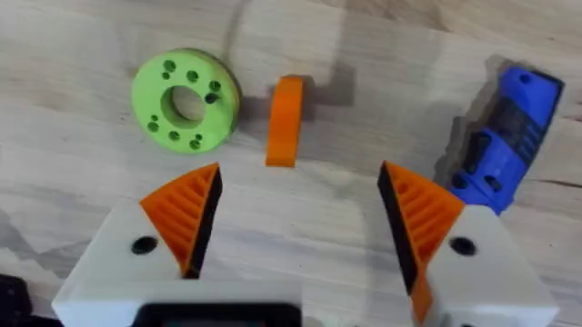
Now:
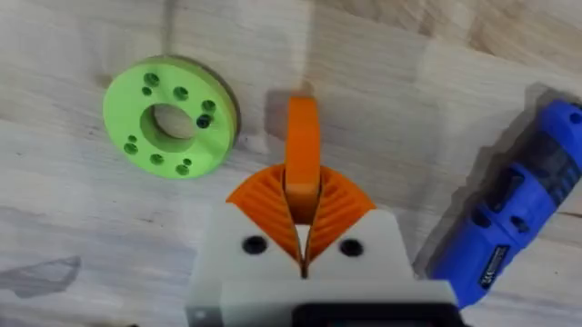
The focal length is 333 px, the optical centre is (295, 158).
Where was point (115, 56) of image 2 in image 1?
[142, 52]
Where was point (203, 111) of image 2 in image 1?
[210, 90]
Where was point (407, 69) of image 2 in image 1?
[379, 49]
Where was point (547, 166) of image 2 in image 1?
[510, 126]
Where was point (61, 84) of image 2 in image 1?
[100, 77]
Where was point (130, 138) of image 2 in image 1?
[152, 117]
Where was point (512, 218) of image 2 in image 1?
[486, 177]
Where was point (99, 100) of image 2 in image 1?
[129, 89]
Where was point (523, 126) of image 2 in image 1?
[489, 96]
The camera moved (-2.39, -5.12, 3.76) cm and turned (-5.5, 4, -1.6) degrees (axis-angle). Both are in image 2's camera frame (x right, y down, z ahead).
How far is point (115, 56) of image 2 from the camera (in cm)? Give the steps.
Same point in image 1: (142, 52)
Lens distortion: small
Corrected for the turn = (142, 52) rotated by (5.5, -4, 1.6) degrees = (110, 6)
Shift in y = 6 − 56 = -50 px
Pixels from centre = 6 − 158 = -152 px
Depth = (focal length × move down − pixels from centre × move ahead) ÷ shift = (333 × (-5.12) − (-152) × 3.76) ÷ (-50) = (-1704.96 − (-571.52)) ÷ (-50) = -1133.44 ÷ (-50) = 22.7 cm
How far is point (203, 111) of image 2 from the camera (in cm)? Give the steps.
Same point in image 1: (210, 90)
Lens distortion: small
Corrected for the turn = (210, 90) rotated by (5.5, -4, 1.6) degrees = (185, 51)
Shift in y = 51 − 111 = -60 px
Pixels from centre = 51 − 158 = -107 px
Depth = (focal length × move down − pixels from centre × move ahead) ÷ shift = (333 × (-5.12) − (-107) × 3.76) ÷ (-60) = (-1704.96 − (-402.32)) ÷ (-60) = -1302.64 ÷ (-60) = 21.7 cm
